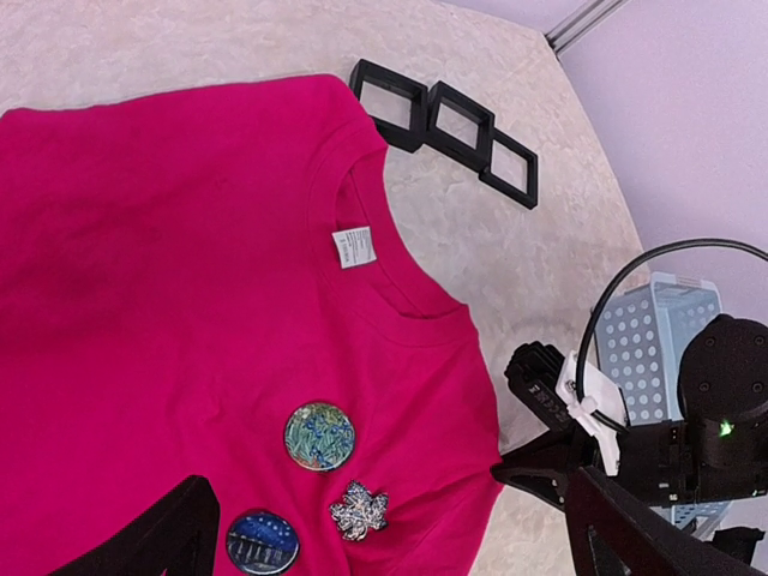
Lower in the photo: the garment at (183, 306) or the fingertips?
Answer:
the fingertips
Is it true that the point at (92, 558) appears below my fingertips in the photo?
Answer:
yep
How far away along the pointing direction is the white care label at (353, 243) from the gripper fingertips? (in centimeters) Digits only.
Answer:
20.3
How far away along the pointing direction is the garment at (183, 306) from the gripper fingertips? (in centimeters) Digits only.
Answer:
14.4
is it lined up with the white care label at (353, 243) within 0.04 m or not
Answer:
yep
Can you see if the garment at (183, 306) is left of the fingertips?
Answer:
yep
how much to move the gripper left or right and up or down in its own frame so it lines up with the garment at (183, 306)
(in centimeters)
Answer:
left by 12.1, down by 2.3
